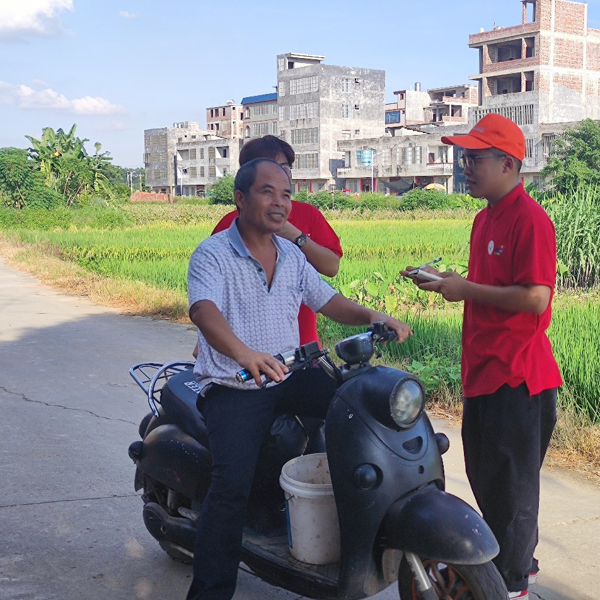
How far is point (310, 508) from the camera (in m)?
2.781
